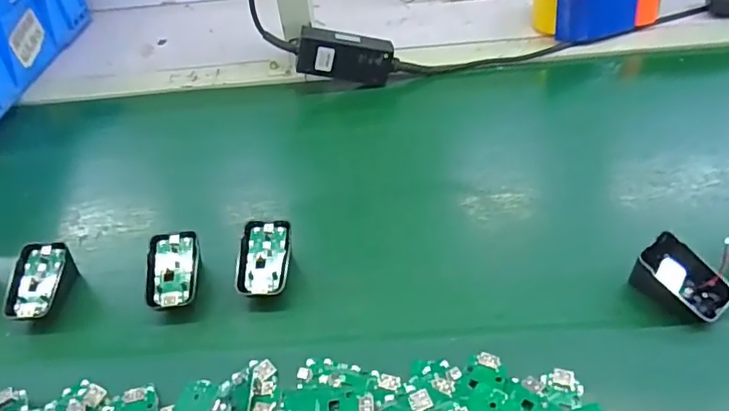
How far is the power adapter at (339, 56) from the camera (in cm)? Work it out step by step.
Edges: (297, 49), (393, 66)
Real size ≈ 12.0 cm
Size in pixels = √((393 - 297)² + (66 - 49)²) = 97 px
Focal length ≈ 560 px
Distance from the camera = focal length × real size / size in pixels = 560 × 12.0 / 97 = 69.3 cm
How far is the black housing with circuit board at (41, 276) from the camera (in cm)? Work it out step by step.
Edges: (39, 243), (39, 318)
Real size ≈ 6.6 cm
Size in pixels = 318 - 243 = 75 px
Distance from the camera = focal length × real size / size in pixels = 560 × 6.6 / 75 = 49.3 cm
